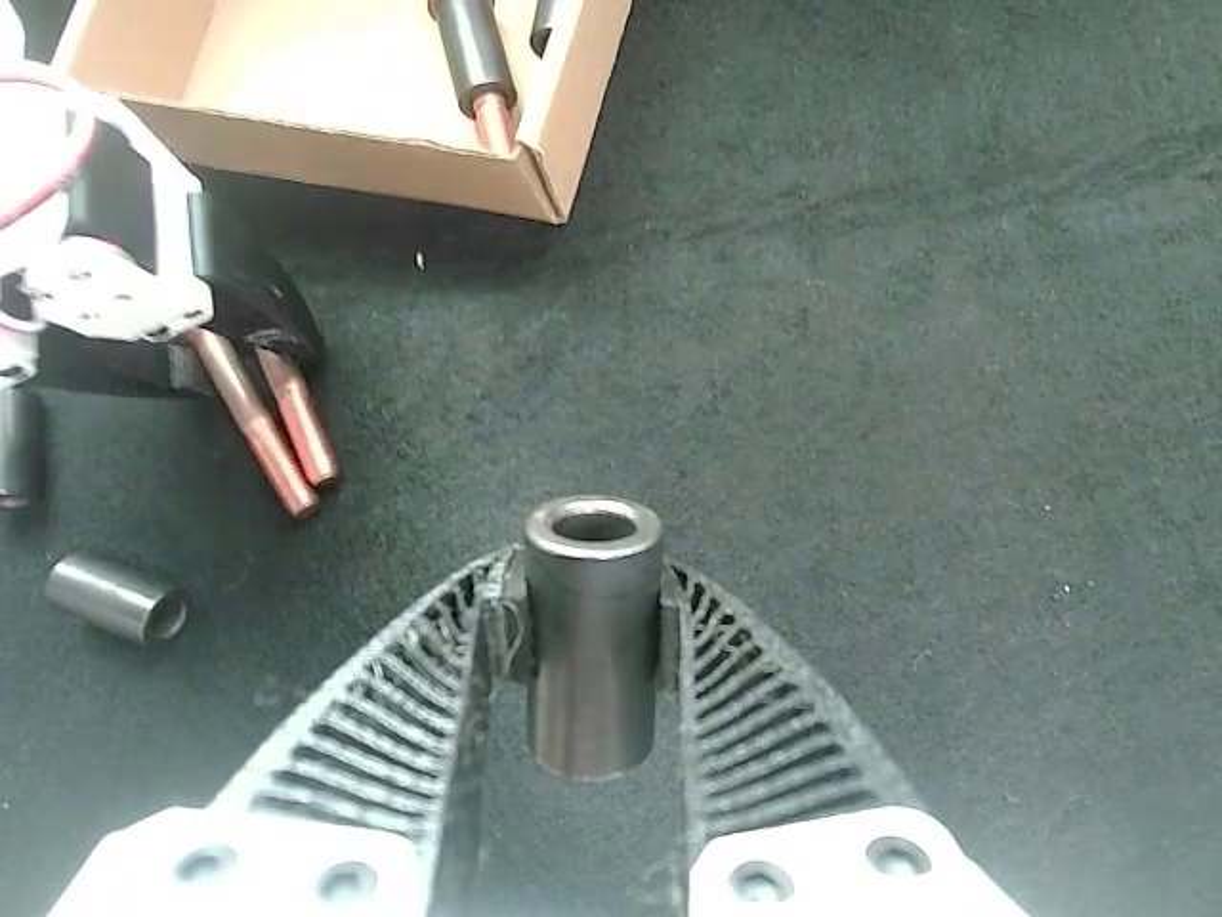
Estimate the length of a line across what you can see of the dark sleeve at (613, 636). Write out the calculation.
Actual span ≈ 1.8 cm
Opposite edges: (533, 639), (659, 635)
Span in pixels = sqrt((659 - 533)^2 + (639 - 635)^2) = 126 px
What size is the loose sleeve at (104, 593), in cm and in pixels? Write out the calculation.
Actual span ≈ 4.0 cm
Opposite edges: (50, 572), (183, 625)
Span in pixels = sqrt((183 - 50)^2 + (625 - 572)^2) = 143 px
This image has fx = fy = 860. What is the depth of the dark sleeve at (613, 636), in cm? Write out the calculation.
Distance from the camera = focal length * actual span / span in pixels = 860 * 1.8 / 126 = 12.3 cm
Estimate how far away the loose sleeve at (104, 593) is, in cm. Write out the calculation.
Distance from the camera = focal length * actual span / span in pixels = 860 * 4.0 / 143 = 24.1 cm
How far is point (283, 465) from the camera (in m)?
0.254
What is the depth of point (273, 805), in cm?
8.5
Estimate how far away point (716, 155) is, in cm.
26.1
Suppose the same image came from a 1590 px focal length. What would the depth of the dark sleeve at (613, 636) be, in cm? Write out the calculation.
Distance from the camera = focal length * actual span / span in pixels = 1590 * 1.8 / 126 = 22.7 cm
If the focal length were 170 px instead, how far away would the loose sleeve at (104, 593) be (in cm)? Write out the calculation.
Distance from the camera = focal length * actual span / span in pixels = 170 * 4.0 / 143 = 4.8 cm
